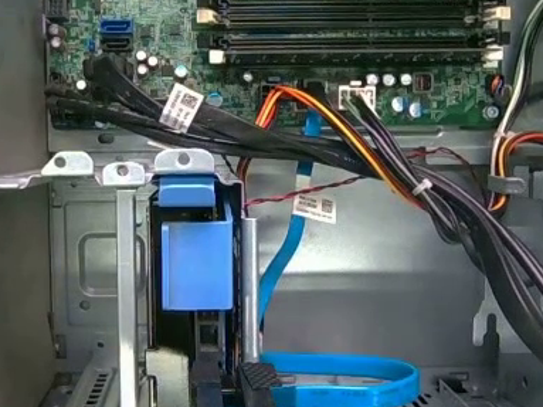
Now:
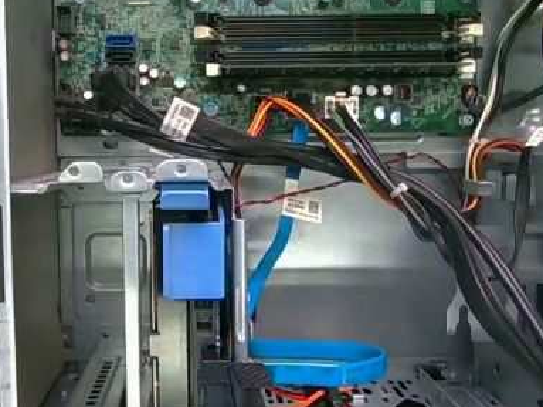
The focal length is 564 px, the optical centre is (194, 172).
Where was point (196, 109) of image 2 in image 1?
[199, 97]
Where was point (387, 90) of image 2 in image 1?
[406, 79]
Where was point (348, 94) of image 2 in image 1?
[363, 83]
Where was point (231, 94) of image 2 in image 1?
[237, 84]
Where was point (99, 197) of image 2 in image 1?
[93, 196]
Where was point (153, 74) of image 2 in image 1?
[152, 62]
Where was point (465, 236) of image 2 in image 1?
[497, 237]
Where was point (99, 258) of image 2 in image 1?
[94, 262]
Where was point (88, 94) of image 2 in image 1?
[82, 83]
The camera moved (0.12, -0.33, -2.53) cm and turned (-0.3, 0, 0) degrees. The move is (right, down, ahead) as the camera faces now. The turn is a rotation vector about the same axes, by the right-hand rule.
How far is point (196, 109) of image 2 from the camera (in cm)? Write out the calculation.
Match in image 1: (199, 97)
Lens distortion: small
With the camera's turn undone = (199, 97) rotated by (0.3, 0, 0) degrees = (199, 94)
Parallax in y = 94 − 109 = -15 px
Pixels from centre = 94 − 172 = -78 px
Depth = (focal length × move down − pixels from centre × move ahead) / parallax = (564 × (-0.33) − (-78) × (-2.53)) / (-15) = (-186.12 − 197.34) / (-15) = -383.46 / (-15) = 25.6 cm
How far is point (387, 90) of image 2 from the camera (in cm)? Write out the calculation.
Match in image 1: (406, 79)
Lens distortion: small
With the camera's turn undone = (406, 79) rotated by (0.3, 0, 0) degrees = (406, 76)
Parallax in x = 406 − 387 = 19 px
Pixels from centre = 406 − 194 = 212 px
Depth = (focal length × move right − pixels from centre × move ahead) / parallax = (564 × 0.12 − 212 × (-2.53)) / 19 = (67.68 − (-536.36)) / 19 = 604.04 / 19 = 31.8 cm
